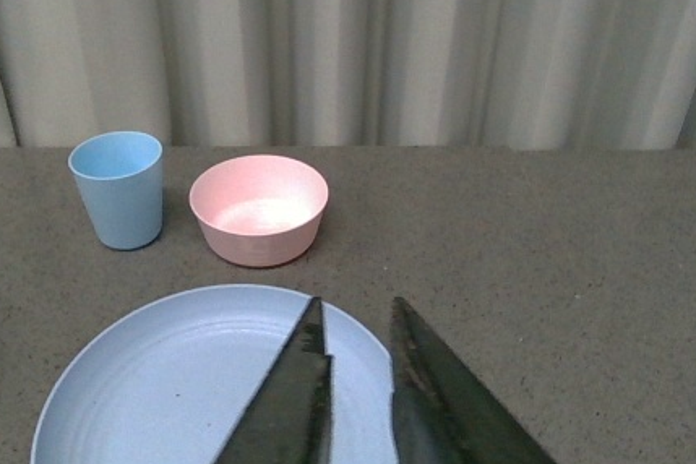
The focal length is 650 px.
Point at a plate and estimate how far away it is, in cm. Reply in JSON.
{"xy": [143, 411], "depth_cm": 41.0}
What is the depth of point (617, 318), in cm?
48.3
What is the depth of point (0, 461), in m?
0.39
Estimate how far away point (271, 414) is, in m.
0.07
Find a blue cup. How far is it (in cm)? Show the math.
Position in the image: (124, 208)
Edge pixels: (115, 132), (115, 247)
Apparent span = 247 - 132 = 115 px
Physical span ~ 10.3 cm
Depth = focal length * physical span / apparent span = 650 * 10.3 / 115 = 58.2 cm
